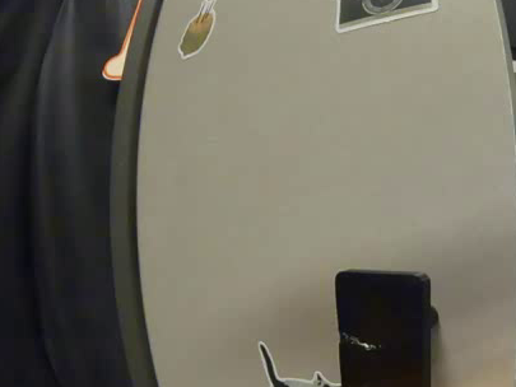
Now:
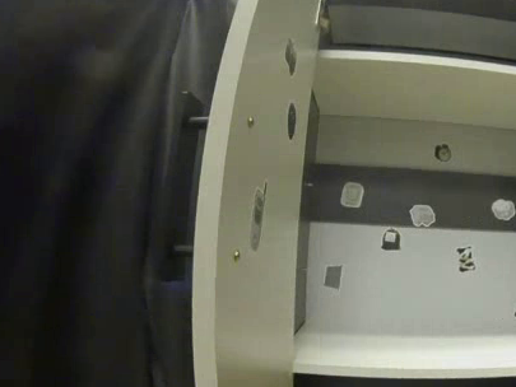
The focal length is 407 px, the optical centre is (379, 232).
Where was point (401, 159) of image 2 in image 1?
hidden
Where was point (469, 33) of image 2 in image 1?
hidden
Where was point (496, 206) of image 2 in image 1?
hidden
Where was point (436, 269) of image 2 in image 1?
hidden
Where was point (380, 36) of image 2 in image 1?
hidden
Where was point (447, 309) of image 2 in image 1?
hidden
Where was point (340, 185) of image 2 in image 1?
hidden
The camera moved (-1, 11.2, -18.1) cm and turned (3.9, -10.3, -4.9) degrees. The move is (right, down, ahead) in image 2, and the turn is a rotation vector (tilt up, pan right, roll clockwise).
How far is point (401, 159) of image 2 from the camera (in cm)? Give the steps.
In image 1: hidden, so can't triangulate
Depth ~ 75.1 cm
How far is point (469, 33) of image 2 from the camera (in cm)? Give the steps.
In image 1: hidden, so can't triangulate
Depth ~ 64.4 cm
